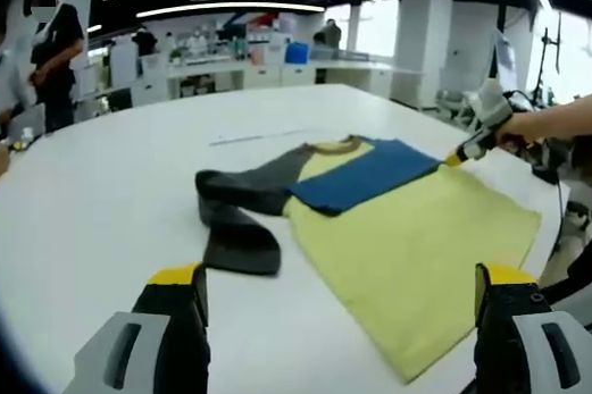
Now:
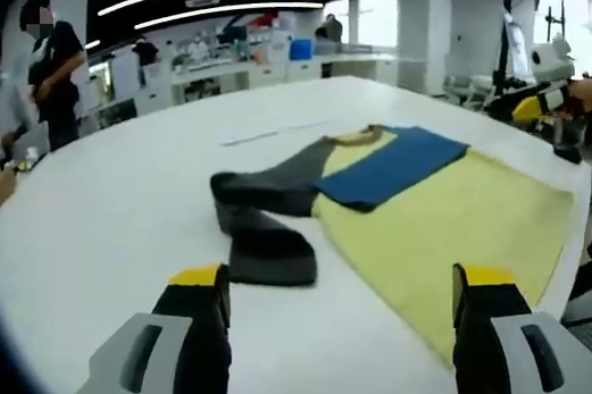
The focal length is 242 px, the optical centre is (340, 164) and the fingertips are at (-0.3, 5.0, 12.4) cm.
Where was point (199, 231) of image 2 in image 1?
[181, 224]
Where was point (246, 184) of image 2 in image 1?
[227, 183]
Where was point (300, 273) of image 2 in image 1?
[266, 264]
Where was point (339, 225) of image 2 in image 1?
[305, 226]
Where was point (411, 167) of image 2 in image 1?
[383, 178]
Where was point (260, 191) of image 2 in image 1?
[239, 190]
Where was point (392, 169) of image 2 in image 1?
[364, 178]
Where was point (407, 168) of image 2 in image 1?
[378, 178]
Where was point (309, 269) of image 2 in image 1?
[274, 262]
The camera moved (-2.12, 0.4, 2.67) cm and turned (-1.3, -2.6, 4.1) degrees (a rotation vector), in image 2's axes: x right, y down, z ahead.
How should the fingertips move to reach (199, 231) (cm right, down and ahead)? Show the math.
Same point in image 1: (181, 224)
Lens distortion: too large to triangulate
Depth: about 24.5 cm
Right of the camera: about -16.8 cm
Down from the camera: about 7.9 cm
From the fingertips = (right, down, depth) - fingertips = (-16.8, 7.9, 24.5) - (-0.3, 5.0, 12.4) = (-16.5, 2.9, 12.1) cm
Between the fingers? no
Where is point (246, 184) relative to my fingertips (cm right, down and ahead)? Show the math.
Same point in image 1: (227, 183)
Lens distortion: small
With the camera's turn undone = (227, 183) rotated by (1.3, 2.6, -4.1) degrees = (242, 185)
Shift in x = 242 - 246 = -4 px, too small to triangulate
Depth: about 27.0 cm
Right of the camera: about -11.1 cm
Down from the camera: about 2.3 cm
From the fingertips = (right, down, depth) - fingertips = (-11.1, 2.3, 27.0) - (-0.3, 5.0, 12.4) = (-10.8, -2.7, 14.6) cm
Between the fingers? no
